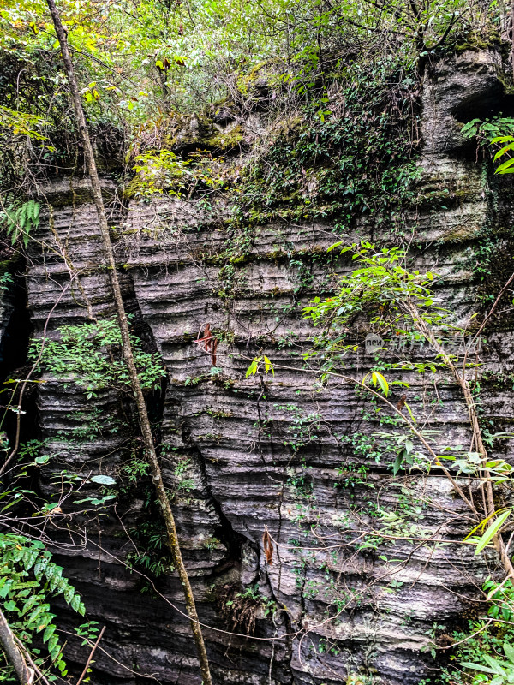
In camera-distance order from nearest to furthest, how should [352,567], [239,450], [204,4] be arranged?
1. [352,567]
2. [239,450]
3. [204,4]

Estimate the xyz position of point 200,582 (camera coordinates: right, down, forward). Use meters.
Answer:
(-0.74, 3.12, 4.57)

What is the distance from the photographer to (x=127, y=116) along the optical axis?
5773 millimetres

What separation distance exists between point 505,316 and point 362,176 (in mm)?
2085

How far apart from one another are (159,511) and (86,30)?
24.0 feet

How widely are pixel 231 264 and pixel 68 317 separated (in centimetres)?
266

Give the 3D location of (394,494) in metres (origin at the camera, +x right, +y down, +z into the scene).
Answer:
(1.42, 1.57, 3.63)

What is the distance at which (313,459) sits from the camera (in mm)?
4102

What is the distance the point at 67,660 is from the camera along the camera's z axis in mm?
5230

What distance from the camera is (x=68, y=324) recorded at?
5258 millimetres

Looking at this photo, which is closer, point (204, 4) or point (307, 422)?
point (307, 422)

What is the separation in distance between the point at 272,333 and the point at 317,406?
1.02m

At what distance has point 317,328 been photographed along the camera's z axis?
408 cm

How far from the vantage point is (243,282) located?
4.53 metres

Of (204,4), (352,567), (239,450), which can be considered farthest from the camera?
(204,4)

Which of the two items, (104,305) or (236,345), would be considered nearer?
(236,345)

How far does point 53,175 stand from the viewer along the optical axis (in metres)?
5.52

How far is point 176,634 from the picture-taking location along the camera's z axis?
15.2ft

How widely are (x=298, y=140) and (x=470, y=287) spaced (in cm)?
264

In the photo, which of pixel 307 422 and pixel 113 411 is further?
pixel 113 411

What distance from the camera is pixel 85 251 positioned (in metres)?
5.36

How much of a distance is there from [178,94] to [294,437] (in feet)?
19.3

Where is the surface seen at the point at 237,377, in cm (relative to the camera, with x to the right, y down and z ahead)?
(-25, 44, 449)
